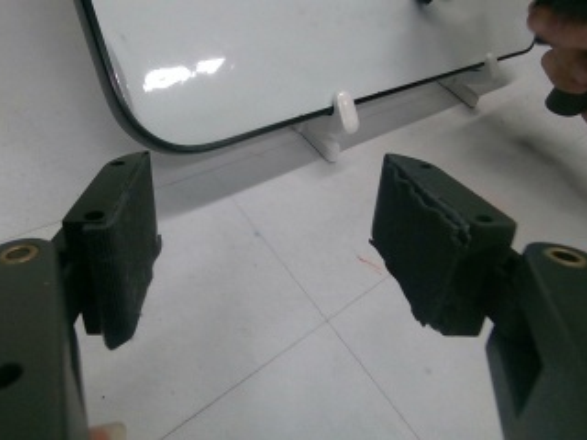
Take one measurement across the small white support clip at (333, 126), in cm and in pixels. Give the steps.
Actual span ≈ 3.3 cm
Opposite edges: (313, 146), (355, 105)
Span in the image = √((355 - 313)² + (146 - 105)²) = 59 px
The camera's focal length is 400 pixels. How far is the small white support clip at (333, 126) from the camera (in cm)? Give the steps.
Distance from the camera = focal length · actual span / span in the image = 400 · 3.3 / 59 = 22.4 cm
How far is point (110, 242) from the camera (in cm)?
7.8
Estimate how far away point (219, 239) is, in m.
0.180
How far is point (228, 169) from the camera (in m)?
0.207
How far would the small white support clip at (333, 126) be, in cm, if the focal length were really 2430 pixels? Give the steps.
Distance from the camera = focal length · actual span / span in the image = 2430 · 3.3 / 59 = 135.9 cm
